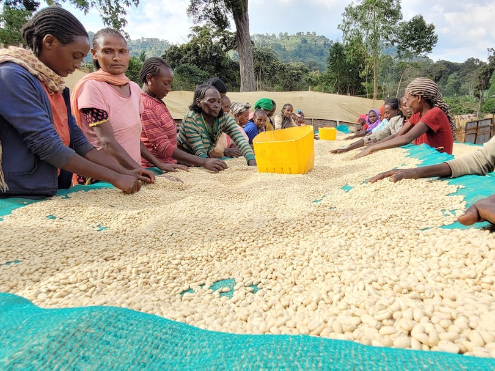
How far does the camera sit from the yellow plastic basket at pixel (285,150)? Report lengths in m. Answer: Around 2.54 m.
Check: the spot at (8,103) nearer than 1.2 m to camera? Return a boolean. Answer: false
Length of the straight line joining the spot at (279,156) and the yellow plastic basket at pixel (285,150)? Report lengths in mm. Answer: It's about 62 mm.
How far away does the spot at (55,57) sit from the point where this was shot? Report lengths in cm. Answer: The depth is 174 cm.
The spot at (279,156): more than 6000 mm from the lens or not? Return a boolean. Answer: false
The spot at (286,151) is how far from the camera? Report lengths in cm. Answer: Its depth is about 254 cm.
